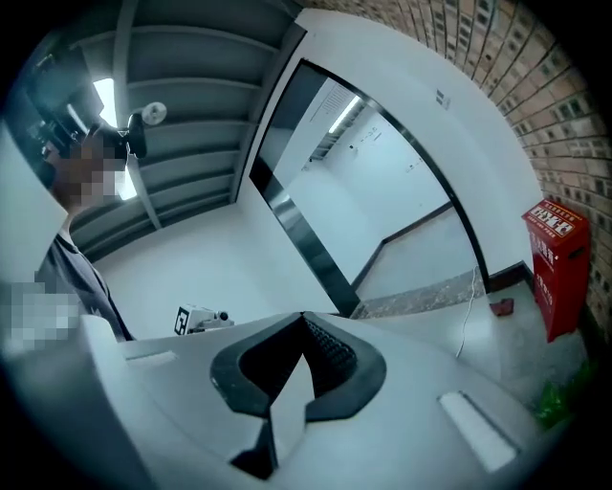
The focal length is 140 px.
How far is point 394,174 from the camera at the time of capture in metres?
3.15

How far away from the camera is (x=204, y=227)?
7.263 feet

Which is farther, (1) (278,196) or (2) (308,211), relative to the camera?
(2) (308,211)

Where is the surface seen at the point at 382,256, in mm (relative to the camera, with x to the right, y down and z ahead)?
(1908, 355, 3242)

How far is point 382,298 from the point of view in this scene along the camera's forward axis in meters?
1.81

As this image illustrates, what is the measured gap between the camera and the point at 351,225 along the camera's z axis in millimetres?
3510

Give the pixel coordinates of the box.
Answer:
(559,268)

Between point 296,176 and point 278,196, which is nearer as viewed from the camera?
point 278,196

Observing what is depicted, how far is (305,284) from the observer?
2.21 metres

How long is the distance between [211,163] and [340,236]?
275.3 centimetres

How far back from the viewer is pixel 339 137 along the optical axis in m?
3.64

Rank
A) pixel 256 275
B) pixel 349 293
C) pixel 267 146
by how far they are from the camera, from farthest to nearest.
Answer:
1. pixel 256 275
2. pixel 349 293
3. pixel 267 146

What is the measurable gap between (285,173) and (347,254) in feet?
6.85

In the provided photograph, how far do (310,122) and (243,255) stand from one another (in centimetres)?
246.0

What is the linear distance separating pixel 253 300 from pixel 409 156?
4.54m

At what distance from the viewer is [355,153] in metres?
3.58

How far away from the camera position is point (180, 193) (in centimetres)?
175.5

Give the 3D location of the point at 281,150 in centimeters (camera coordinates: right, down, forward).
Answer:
(-34.9, -140.0, 197.1)
